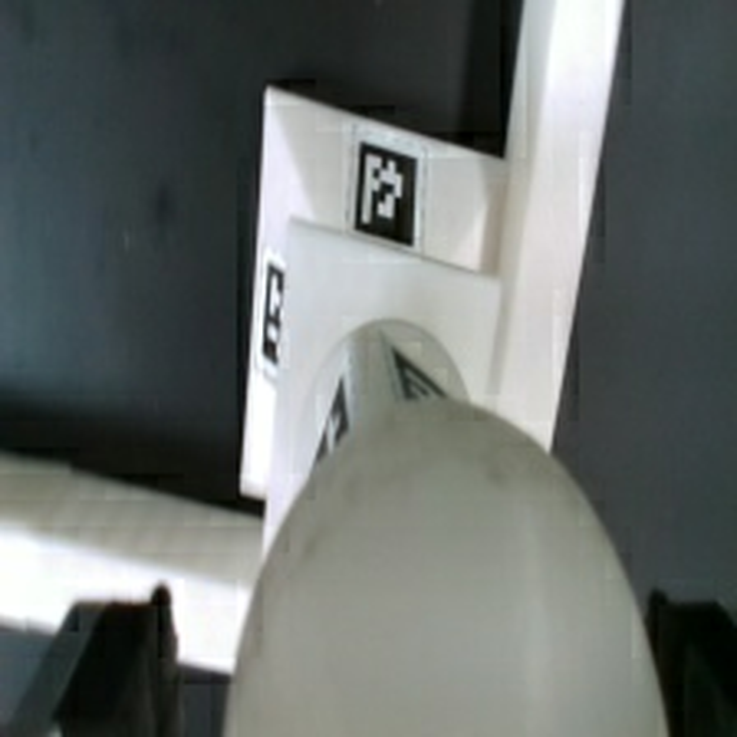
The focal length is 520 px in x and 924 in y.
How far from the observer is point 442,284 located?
13.2 centimetres

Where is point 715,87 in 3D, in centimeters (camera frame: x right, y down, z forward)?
(12.5, -5.7, 19.0)

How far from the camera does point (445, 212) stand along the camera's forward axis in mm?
175

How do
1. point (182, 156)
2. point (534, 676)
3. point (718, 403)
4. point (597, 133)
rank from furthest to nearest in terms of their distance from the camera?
point (718, 403) → point (182, 156) → point (597, 133) → point (534, 676)

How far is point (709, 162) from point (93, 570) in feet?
0.770

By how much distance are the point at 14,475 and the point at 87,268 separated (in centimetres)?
5.2

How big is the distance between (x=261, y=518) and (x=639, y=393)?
0.153 metres

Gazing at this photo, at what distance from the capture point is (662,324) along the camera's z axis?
0.668 feet

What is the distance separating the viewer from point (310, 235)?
12.9cm

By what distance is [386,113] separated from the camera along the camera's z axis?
0.184 m

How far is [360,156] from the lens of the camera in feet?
0.567

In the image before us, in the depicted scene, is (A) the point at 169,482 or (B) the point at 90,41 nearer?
(B) the point at 90,41

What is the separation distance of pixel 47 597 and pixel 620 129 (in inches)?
8.70

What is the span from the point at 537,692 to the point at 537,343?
12.1cm

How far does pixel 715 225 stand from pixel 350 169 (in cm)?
14.1

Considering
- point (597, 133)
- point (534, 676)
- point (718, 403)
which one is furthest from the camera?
point (718, 403)

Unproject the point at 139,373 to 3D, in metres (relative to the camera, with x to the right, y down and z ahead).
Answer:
(-0.088, 0.002, 0.196)

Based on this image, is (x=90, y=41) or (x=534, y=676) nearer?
(x=534, y=676)

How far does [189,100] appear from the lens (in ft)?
0.593

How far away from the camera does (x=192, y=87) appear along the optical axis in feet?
0.590

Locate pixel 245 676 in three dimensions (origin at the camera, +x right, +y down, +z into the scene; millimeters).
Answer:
(-16, 22, 64)

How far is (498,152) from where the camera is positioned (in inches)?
7.43
